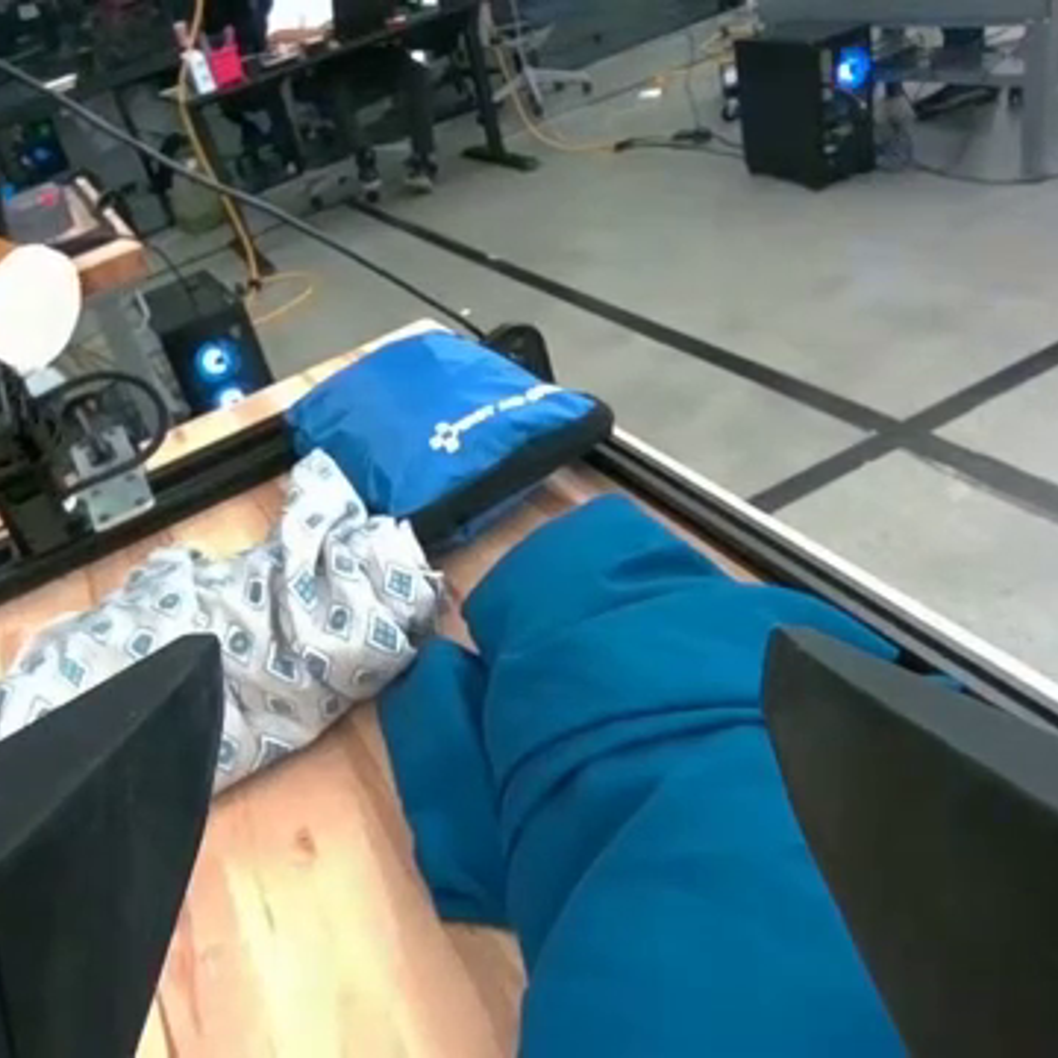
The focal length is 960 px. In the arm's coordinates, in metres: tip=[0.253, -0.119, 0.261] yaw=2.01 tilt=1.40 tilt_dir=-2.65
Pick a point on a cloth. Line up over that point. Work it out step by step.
Cloth: pixel (583, 753)
Going straight down, the gripper lands: below the picture
Offset right in the picture: about -0.010 m
Offset up in the picture: about 0.181 m
Picture right, in the arm's axes = (cos(yaw), sin(yaw)) = (cos(2.01), sin(2.01)) = (-0.425, 0.905)
Picture up, in the arm's axes = (-sin(yaw), cos(yaw)) = (-0.905, -0.425)
Move = offset right * picture right + offset up * picture up = -0.010 * (-0.425, 0.905) + 0.181 * (-0.905, -0.425) = (-0.160, -0.086) m
Goal = tip + move = (0.253, -0.119) + (-0.160, -0.086) = (0.093, -0.205) m
Distance to move = sqrt((-0.160)^2 + (-0.086)^2) = 0.182 m
Lined up already (within 0.02 m)? 0.182 >= 0.02, so no
